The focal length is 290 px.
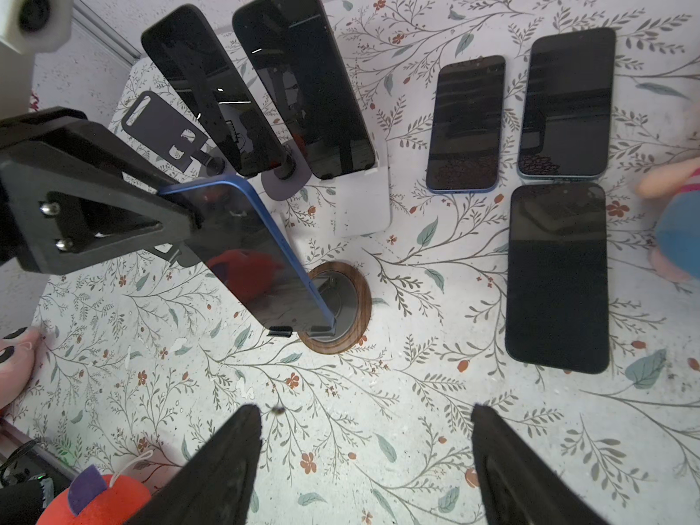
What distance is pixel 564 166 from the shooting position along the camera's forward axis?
25.2 centimetres

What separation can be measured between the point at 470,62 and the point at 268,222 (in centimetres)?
29.5

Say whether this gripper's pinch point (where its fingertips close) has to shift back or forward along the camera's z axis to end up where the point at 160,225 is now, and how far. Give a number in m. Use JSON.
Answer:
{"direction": "forward", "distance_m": 0.083}

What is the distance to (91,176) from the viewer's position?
0.16m

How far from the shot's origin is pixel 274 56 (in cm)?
23.1

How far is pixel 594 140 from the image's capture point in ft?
0.80

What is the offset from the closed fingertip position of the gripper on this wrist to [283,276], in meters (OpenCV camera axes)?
(-0.051, -0.039, 0.115)

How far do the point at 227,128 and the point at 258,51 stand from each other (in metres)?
0.11

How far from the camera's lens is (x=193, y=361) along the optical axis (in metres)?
0.39

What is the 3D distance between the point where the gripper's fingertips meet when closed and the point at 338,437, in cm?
22.5

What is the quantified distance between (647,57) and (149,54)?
45.8 cm

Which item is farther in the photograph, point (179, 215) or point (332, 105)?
point (332, 105)

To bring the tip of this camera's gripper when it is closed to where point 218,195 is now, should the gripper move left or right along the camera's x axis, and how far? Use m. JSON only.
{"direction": "left", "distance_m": 0.077}

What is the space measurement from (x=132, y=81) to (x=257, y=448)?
2.775 ft

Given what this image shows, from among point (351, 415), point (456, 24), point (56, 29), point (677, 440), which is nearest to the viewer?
point (56, 29)

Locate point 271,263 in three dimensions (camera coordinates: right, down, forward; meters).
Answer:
(-0.052, 0.000, 0.202)

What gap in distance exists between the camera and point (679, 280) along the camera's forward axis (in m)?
0.21

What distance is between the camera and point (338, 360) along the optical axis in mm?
309

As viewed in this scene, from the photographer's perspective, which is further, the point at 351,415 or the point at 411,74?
the point at 411,74

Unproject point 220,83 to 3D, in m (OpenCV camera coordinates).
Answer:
(-0.123, -0.161, 0.285)

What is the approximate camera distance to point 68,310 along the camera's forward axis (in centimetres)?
54.4

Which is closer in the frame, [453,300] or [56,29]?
[56,29]

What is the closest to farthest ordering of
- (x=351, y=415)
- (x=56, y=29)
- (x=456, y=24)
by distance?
(x=56, y=29) < (x=351, y=415) < (x=456, y=24)

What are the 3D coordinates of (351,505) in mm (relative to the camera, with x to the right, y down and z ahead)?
(2, 205, 272)

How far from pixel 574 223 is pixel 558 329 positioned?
85 millimetres

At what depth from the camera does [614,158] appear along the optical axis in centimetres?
24.3

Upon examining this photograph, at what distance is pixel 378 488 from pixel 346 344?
4.73 inches
